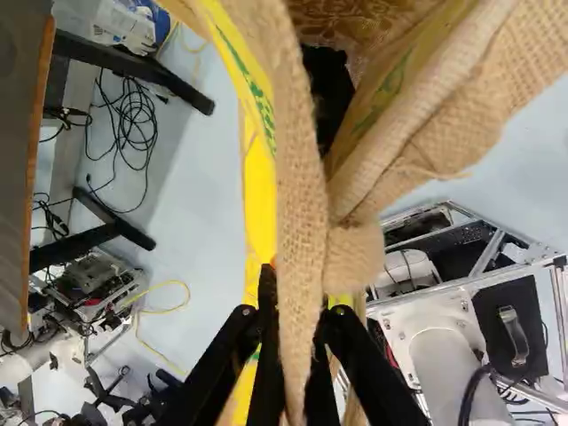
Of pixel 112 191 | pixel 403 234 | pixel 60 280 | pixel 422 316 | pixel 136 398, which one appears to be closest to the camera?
pixel 422 316

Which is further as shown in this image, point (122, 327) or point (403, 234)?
point (122, 327)

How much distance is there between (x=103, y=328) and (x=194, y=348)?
0.599 m

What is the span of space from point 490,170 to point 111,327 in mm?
2214

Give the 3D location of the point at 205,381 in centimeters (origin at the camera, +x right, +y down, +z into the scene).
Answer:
(-3.7, 6.7, 8.8)

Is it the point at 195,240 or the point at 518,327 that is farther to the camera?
the point at 195,240

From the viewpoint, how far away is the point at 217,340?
0.348 feet

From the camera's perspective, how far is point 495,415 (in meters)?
0.288

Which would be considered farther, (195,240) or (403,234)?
(195,240)

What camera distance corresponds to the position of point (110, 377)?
77.82 inches

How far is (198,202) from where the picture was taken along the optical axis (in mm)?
1151

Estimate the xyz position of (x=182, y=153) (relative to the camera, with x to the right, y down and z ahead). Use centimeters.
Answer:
(-56.2, -34.6, 107.5)

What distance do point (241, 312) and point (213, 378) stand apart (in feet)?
0.116

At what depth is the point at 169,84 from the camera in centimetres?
90.5

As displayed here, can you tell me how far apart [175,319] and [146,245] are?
0.592 meters

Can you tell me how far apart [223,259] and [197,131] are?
0.697 metres

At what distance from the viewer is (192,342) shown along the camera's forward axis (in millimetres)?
1541

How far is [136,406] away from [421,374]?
8.697ft

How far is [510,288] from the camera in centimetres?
45.4

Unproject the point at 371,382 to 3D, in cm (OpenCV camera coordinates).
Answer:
(3.4, 6.9, 8.9)

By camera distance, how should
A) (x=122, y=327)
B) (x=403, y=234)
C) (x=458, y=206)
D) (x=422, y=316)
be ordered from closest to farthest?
(x=422, y=316) < (x=458, y=206) < (x=403, y=234) < (x=122, y=327)

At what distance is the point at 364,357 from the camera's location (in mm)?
98

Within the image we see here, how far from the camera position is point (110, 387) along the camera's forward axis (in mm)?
1977
